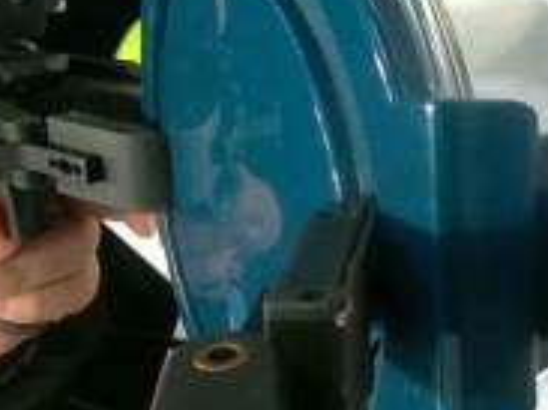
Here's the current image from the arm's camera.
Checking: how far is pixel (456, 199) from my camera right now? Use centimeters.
About 8.0 cm.
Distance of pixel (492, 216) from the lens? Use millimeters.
I'd say 81 mm.
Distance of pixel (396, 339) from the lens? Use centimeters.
Its depth is about 9.2 cm.
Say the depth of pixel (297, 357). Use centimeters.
Around 6.8 cm.
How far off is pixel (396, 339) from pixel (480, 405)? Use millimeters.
approx 15 mm
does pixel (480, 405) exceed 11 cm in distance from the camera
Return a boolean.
false
